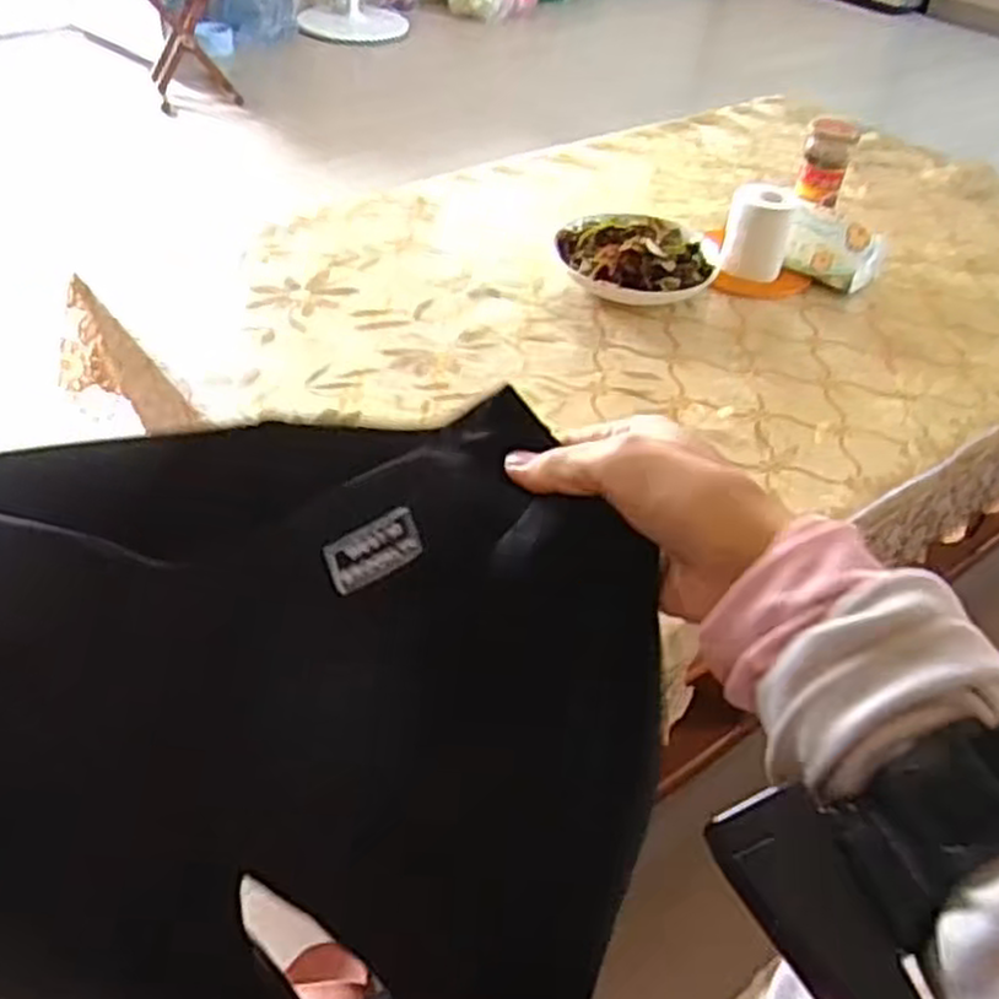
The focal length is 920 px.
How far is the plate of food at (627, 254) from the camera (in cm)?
110.4
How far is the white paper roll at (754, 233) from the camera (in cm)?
112.2
